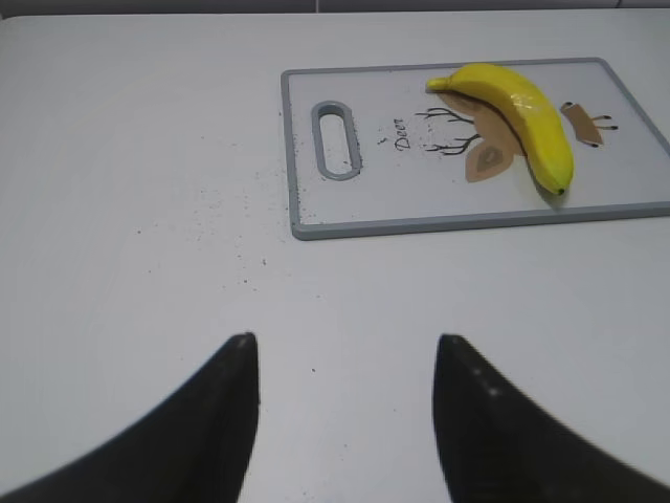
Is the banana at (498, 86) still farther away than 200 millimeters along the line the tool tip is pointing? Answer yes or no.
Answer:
Yes.
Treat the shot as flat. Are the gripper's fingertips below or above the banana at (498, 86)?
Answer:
Below.
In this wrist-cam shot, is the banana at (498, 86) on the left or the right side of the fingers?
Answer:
right
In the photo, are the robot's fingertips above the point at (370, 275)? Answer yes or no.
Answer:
No.
